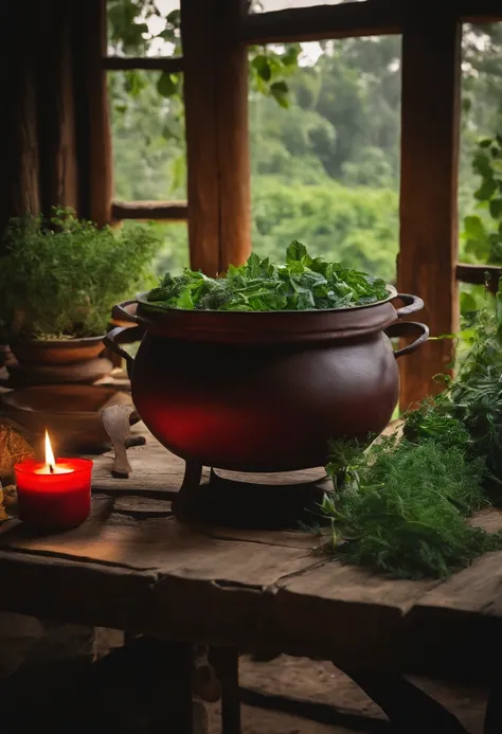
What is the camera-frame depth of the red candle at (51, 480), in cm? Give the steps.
Edge pixels: (46, 431), (46, 531)
Real size across the line of sight ≈ 22.2 cm
Apparent size = 531 - 431 = 100 px
Focal length ≈ 1050 px
Distance = focal length * real size / apparent size = 1050 * 22.2 / 100 = 233.1 cm
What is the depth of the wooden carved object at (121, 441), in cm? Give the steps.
Edge pixels: (114, 404), (129, 477)
Real size across the line of sight ≈ 19.8 cm
Apparent size = sqrt((129 - 114)^2 + (477 - 404)^2) = 75 px
Distance = focal length * real size / apparent size = 1050 * 19.8 / 75 = 277.2 cm
